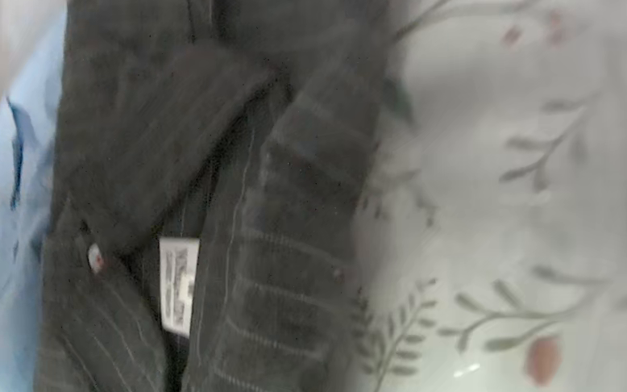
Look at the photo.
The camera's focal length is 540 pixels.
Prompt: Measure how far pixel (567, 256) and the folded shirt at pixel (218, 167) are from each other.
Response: ~12.0 cm

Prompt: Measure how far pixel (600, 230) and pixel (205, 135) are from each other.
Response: ~13.1 cm

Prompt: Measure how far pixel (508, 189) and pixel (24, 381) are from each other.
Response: ~26.5 cm

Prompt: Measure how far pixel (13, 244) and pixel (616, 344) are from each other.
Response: ~31.3 cm

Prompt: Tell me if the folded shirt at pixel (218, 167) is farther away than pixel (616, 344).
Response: yep

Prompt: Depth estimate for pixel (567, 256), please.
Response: ~14.2 cm

